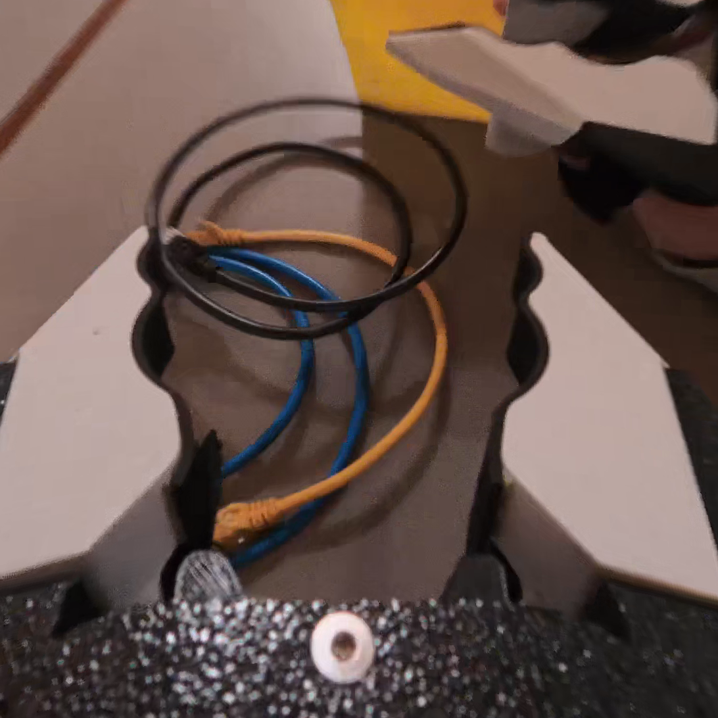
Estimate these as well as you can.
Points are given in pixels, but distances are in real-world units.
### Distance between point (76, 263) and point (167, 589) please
~10.5 inches

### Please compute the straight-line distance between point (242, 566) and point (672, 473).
~7.8 inches

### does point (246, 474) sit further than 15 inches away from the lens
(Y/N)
N

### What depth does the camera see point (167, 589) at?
~3.5 inches

